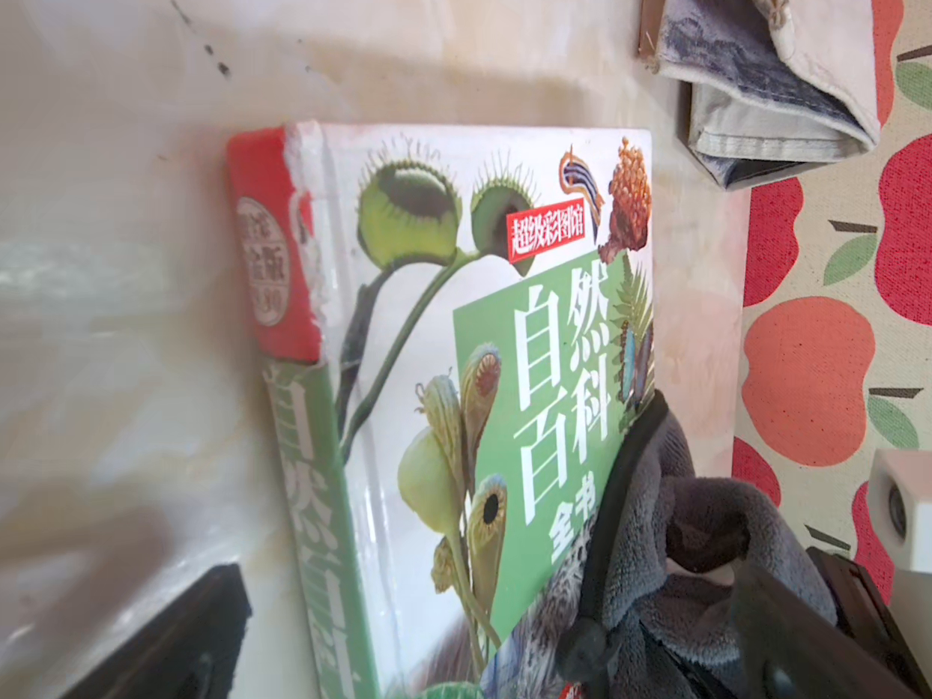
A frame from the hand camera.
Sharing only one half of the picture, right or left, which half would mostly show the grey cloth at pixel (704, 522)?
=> right
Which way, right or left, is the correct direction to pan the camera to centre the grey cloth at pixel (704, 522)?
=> right
